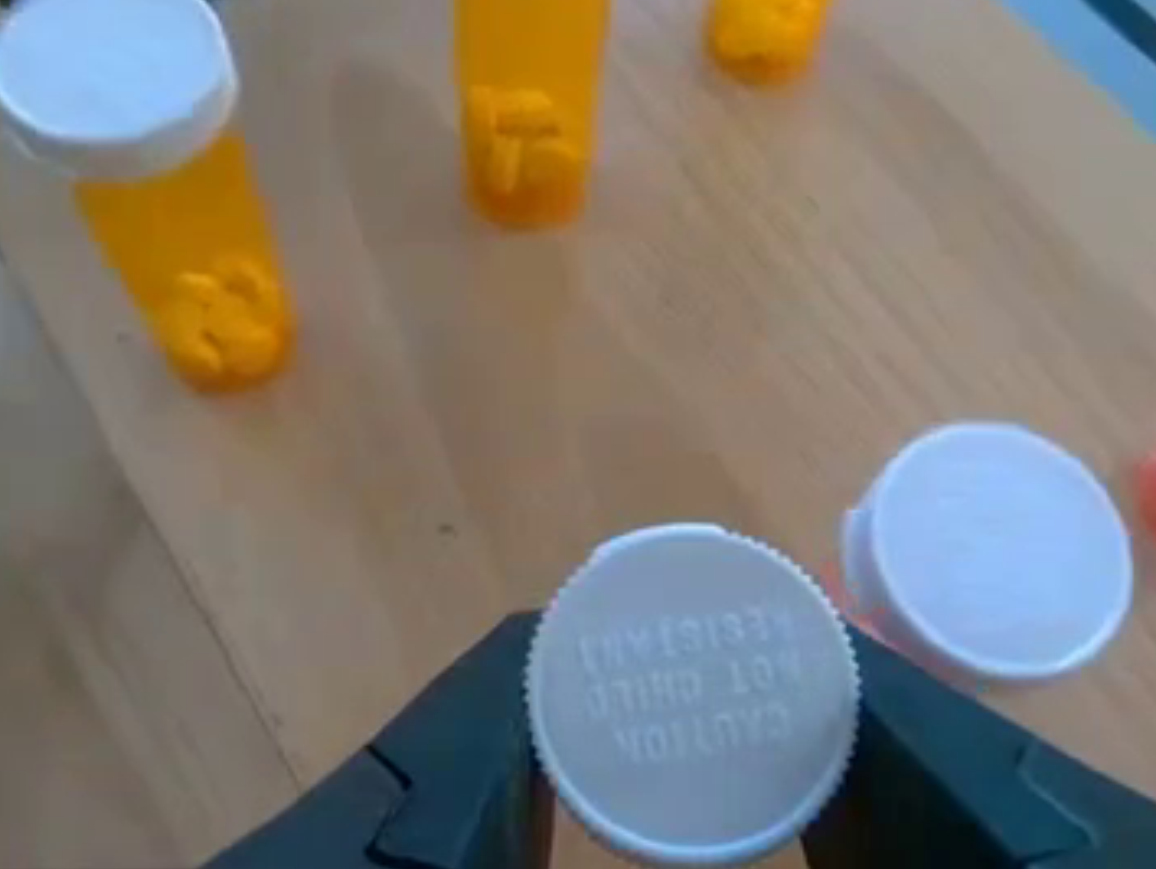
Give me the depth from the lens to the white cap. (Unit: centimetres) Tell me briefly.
Somewhere near 8.5 cm.
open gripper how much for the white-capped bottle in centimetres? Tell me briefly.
Close to 2.6 cm.
